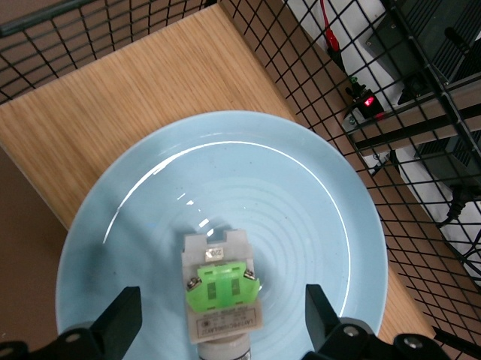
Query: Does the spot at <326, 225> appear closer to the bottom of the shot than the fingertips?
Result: no
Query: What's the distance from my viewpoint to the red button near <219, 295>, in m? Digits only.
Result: 0.141
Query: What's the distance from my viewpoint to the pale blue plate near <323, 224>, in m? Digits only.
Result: 0.193
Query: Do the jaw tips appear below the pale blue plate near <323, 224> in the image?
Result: yes
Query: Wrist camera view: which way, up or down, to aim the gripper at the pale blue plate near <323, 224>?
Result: up
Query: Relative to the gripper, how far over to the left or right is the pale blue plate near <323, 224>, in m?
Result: 0.064 to the right
